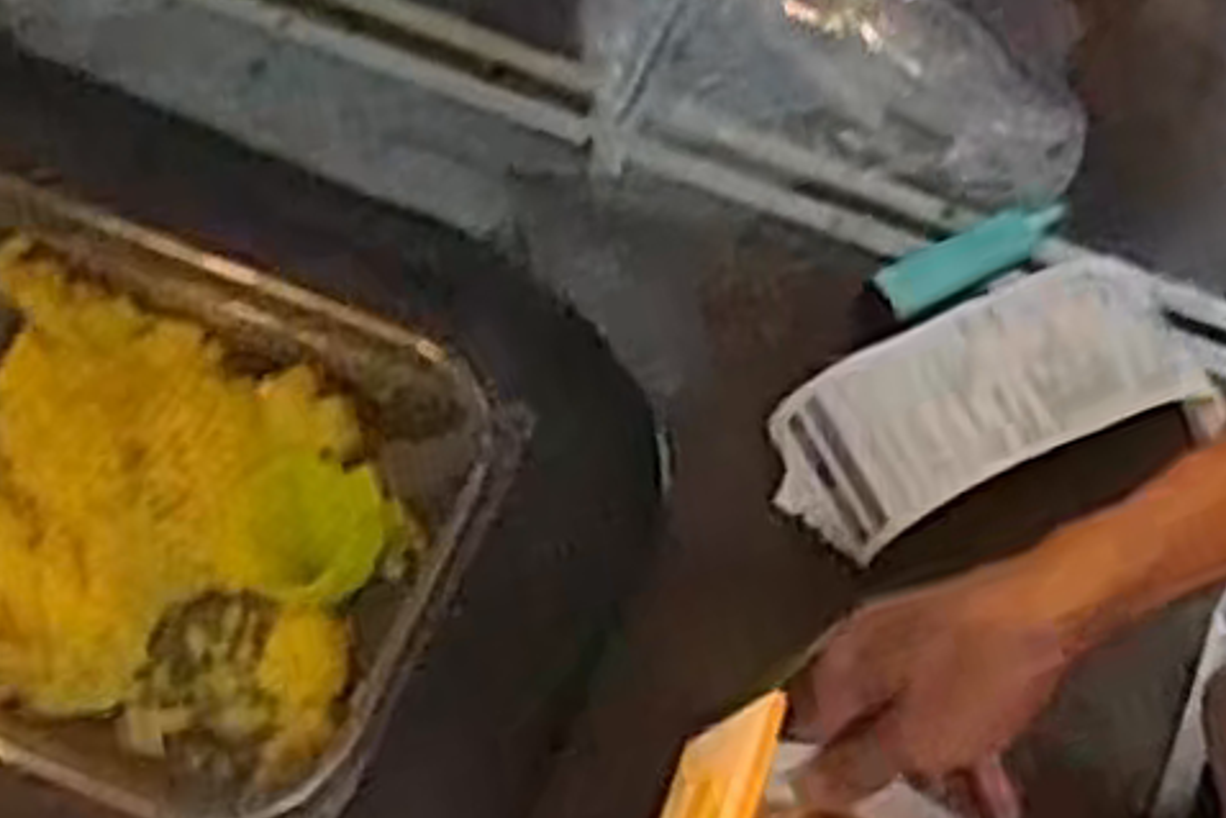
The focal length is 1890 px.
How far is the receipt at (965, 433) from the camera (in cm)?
78.4
